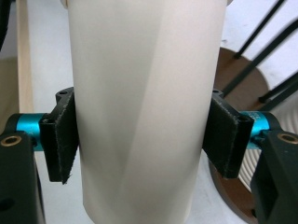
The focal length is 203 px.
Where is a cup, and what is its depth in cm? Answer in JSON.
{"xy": [143, 107], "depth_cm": 6.9}
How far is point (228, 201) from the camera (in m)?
0.173
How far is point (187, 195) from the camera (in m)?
0.094
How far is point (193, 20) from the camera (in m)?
0.061
